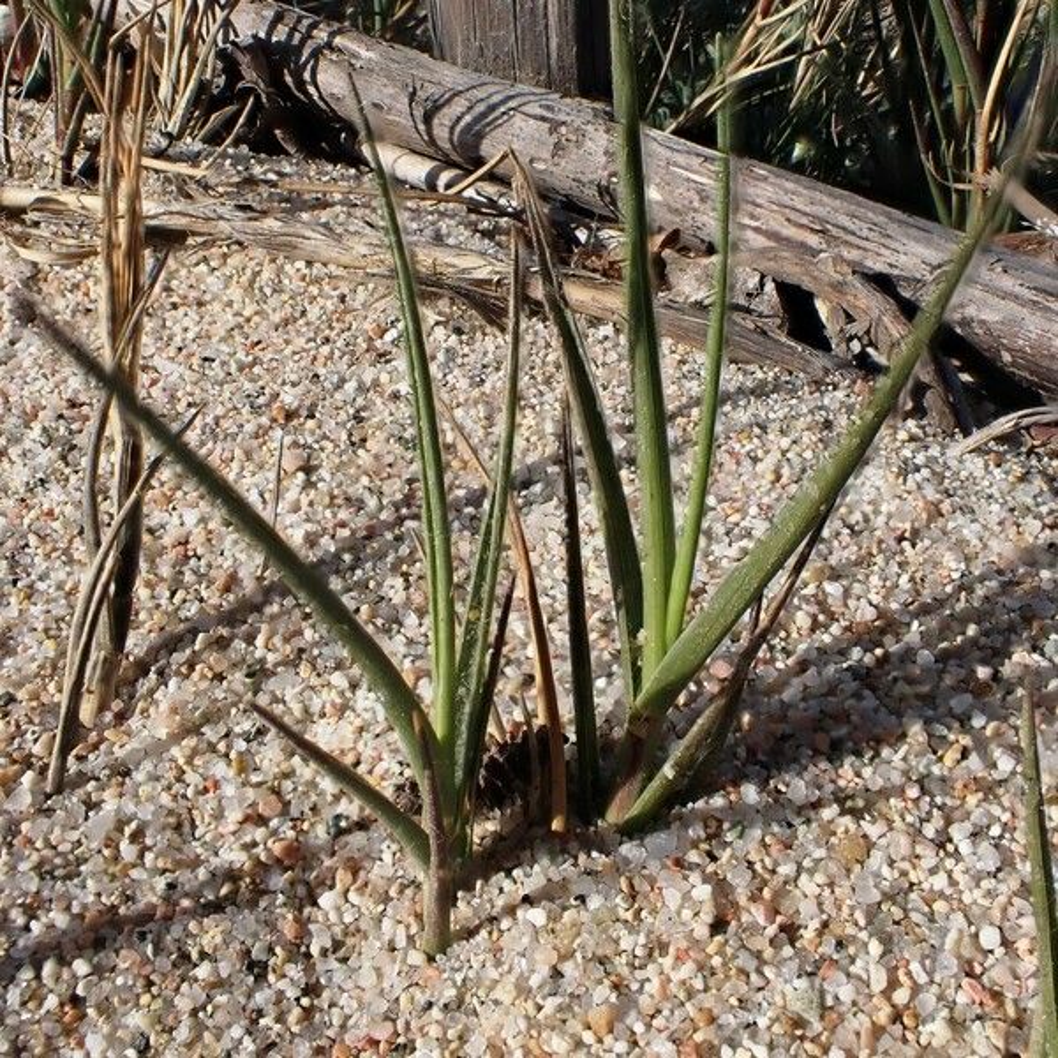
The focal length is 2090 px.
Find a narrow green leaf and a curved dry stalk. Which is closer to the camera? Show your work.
Narrow green leaf: at (424, 443), depth ≈ 34.8 cm
Curved dry stalk: at (90, 625), depth ≈ 41.5 cm
Comparison: 34.8 < 41.5
Closer to the camera: narrow green leaf
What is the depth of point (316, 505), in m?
0.493
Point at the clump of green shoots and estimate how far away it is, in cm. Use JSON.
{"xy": [452, 637], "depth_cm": 35.1}
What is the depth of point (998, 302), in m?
0.519
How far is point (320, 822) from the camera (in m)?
0.411
